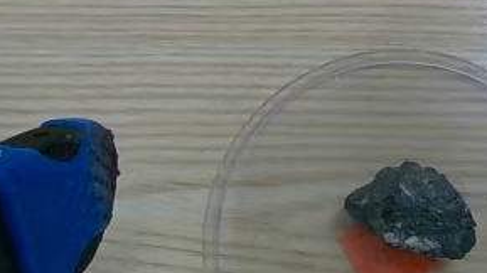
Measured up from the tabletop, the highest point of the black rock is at 2.1 centimetres.
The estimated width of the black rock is 2.8 centimetres.
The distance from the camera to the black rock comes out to 14.8 centimetres.
